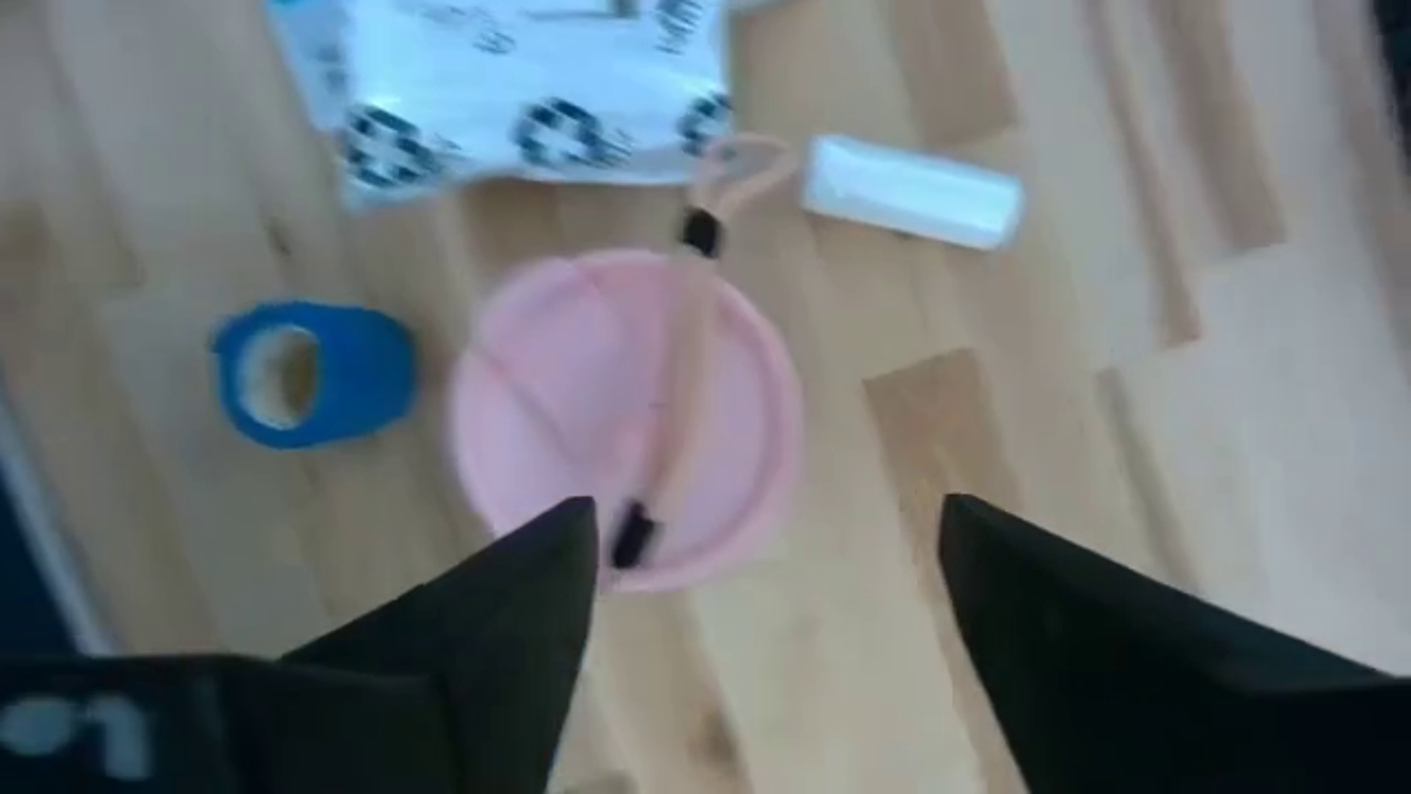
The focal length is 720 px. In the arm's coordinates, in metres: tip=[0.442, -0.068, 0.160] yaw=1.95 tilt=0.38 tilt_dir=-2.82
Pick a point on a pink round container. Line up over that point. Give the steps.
Pink round container: at (629, 417)
Spot straight below the gripper: (743, 488)
Error right in the image ~ -0.029 m
Error up in the image ~ 0.018 m
Image right, in the arm's axes = (cos(yaw), sin(yaw)) = (cos(1.95), sin(1.95)) = (-0.370, 0.929)
Image up, in the arm's axes = (-sin(yaw), cos(yaw)) = (-0.929, -0.370)
Move = error right * image right + error up * image up = -0.029 * (-0.370, 0.929) + 0.018 * (-0.929, -0.370) = (-0.006, -0.034) m
New position = tip + move = (0.442, -0.068) + (-0.006, -0.034) = (0.436, -0.102) m
Distance to move = sqrt((-0.006)**2 + (-0.034)**2) = 0.035 m
Lined up before moving (within 0.02 m)? 0.035 >= 0.02, so no
